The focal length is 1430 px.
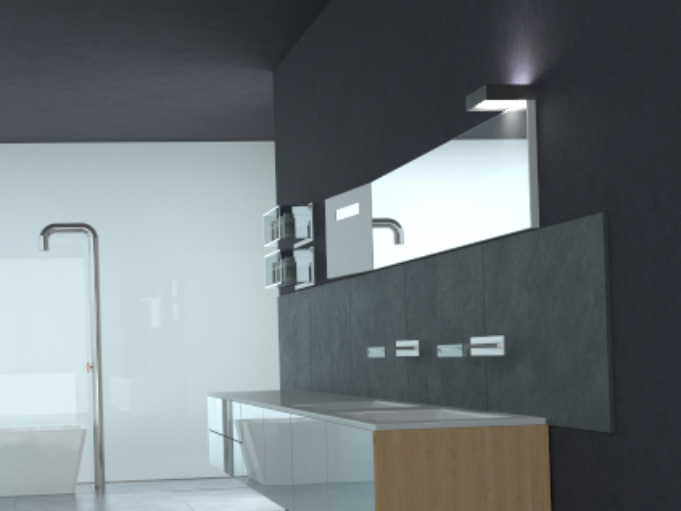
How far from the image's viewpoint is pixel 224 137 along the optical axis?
52.2 feet

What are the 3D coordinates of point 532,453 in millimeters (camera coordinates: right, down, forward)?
(778, 809, 5854)

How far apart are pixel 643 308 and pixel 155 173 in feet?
37.4

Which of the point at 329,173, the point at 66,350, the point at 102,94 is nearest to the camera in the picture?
the point at 329,173

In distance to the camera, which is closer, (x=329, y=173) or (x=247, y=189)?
(x=329, y=173)

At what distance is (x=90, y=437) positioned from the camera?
51.0ft

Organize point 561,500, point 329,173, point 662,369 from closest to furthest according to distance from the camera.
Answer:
point 662,369 → point 561,500 → point 329,173

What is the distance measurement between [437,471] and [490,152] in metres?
1.54

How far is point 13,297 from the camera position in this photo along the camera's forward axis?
50.8 feet

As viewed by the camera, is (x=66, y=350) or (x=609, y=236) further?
(x=66, y=350)

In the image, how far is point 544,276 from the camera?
19.3 feet

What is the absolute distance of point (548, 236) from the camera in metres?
5.84

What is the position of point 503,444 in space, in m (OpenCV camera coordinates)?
(0.66, 0.77, 5.83)

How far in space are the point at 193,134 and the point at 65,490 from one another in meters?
4.11

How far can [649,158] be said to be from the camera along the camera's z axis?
4943mm

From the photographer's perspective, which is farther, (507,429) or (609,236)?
(507,429)

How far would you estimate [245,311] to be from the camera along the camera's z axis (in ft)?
52.5

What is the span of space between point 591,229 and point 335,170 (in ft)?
15.2

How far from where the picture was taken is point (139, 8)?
991cm

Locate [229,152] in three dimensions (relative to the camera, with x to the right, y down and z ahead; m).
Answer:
(-1.26, -1.16, 16.10)

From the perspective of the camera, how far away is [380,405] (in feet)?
27.1

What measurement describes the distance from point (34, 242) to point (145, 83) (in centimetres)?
369

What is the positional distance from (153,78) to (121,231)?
373 centimetres
